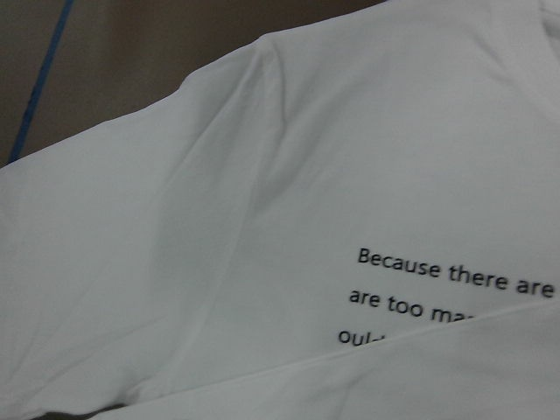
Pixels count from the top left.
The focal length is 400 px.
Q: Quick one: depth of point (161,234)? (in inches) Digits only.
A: 10.9
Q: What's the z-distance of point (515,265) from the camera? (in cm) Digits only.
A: 21.4
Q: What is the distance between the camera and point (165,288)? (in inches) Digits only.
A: 10.5
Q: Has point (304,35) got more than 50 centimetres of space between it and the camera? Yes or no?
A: no
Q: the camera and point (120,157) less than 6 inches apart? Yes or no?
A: no
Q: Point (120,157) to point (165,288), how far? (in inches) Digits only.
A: 4.3
